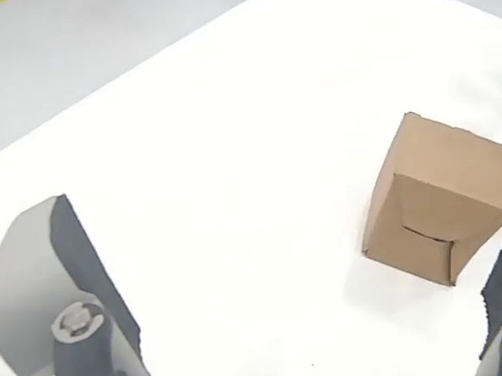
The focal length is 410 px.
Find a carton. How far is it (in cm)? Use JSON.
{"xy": [442, 199], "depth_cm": 25.8}
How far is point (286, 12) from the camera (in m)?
0.550
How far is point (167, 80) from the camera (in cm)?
40.8
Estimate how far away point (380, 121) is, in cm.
43.1
